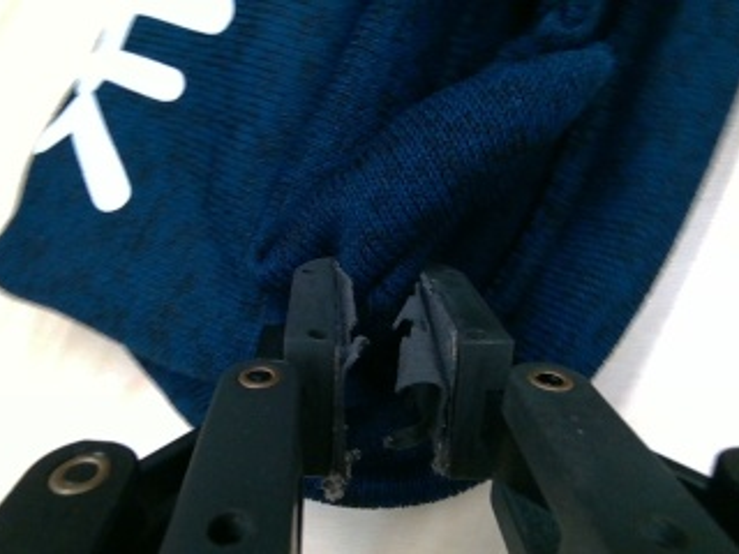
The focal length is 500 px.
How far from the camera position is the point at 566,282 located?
0.367 feet

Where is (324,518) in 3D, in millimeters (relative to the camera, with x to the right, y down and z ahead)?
(-12, 64, 131)

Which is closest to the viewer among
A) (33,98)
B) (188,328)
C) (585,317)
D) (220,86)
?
(585,317)

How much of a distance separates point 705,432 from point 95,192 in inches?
7.15

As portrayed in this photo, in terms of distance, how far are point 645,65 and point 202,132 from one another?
4.81 inches

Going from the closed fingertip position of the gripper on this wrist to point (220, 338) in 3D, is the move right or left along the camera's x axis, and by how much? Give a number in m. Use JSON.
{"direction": "left", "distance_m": 0.039}

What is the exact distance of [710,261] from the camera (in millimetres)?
128

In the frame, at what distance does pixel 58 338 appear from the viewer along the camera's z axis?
6.60 inches

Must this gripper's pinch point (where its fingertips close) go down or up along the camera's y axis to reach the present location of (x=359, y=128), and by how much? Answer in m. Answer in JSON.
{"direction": "up", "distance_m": 0.046}

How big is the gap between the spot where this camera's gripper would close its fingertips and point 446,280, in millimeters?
22

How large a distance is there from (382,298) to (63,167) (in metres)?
0.129

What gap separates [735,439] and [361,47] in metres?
0.128

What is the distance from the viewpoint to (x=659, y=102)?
12.0 centimetres

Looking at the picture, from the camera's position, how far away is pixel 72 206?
6.24 inches

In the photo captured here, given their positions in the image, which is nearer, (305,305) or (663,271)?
(305,305)

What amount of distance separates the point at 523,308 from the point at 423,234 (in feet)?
0.102

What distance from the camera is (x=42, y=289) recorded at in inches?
5.78

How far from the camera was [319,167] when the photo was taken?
0.132 m

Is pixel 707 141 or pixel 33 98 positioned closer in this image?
pixel 707 141

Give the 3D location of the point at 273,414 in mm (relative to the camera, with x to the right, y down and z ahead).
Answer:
(-12, 18, 63)

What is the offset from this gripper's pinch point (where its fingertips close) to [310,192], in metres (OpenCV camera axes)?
(-0.015, -0.028, 0.005)

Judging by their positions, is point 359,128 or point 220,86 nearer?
point 359,128

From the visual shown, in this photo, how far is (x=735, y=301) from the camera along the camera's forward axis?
12.4 cm

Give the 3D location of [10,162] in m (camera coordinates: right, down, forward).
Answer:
(-0.151, -0.048, 0.199)

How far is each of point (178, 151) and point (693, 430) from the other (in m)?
0.157

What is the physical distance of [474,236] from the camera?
0.381ft

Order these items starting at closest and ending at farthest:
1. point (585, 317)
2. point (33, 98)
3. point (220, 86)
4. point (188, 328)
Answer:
point (585, 317) < point (188, 328) < point (220, 86) < point (33, 98)
